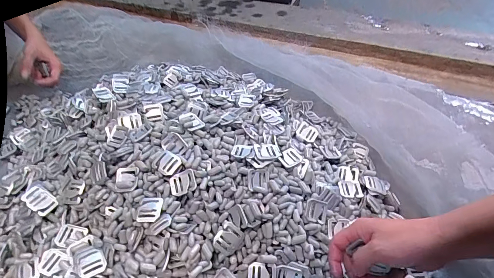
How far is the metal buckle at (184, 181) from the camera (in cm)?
37.9
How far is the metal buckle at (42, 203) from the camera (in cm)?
41.1
